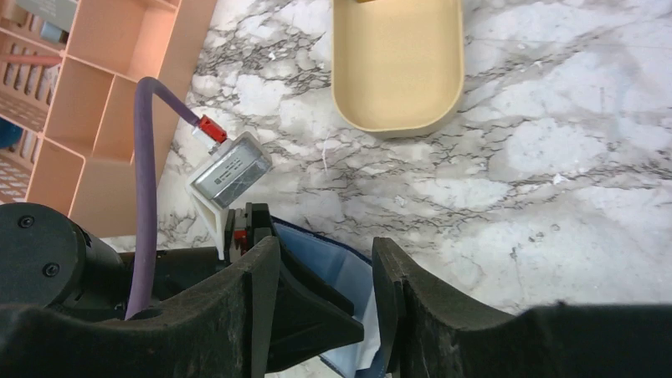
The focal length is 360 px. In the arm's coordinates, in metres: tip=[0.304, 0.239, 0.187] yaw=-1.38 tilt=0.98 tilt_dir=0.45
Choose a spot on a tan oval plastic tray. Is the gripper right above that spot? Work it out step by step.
Tan oval plastic tray: pixel (396, 72)
Where the gripper would land: (405, 230)
Error right in the image ≈ -0.004 m
Error up in the image ≈ 0.138 m
Image right, in the arm's axes = (cos(yaw), sin(yaw)) = (cos(-1.38), sin(-1.38)) = (0.190, -0.982)
Image up, in the arm's axes = (-sin(yaw), cos(yaw)) = (0.982, 0.190)
Move = error right · image right + error up · image up = -0.004 · (0.190, -0.982) + 0.138 · (0.982, 0.190) = (0.135, 0.030) m
New position = tip + move = (0.304, 0.239) + (0.135, 0.030) = (0.439, 0.269) m
Distance to move = √(0.135² + 0.030²) = 0.138 m
Lined up (within 0.02 m)? 0.138 ≥ 0.02, so no
